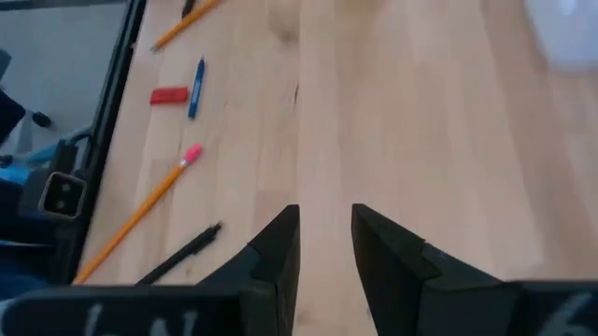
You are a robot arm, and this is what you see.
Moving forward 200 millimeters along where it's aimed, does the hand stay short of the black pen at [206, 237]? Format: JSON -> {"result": false}
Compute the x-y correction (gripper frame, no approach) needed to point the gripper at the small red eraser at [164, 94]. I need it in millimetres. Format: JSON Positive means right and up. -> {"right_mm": -182, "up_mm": 6}
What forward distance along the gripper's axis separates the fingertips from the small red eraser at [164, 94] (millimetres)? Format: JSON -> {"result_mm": 299}
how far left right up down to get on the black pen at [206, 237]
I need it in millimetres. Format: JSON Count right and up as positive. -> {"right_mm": -106, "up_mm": -124}
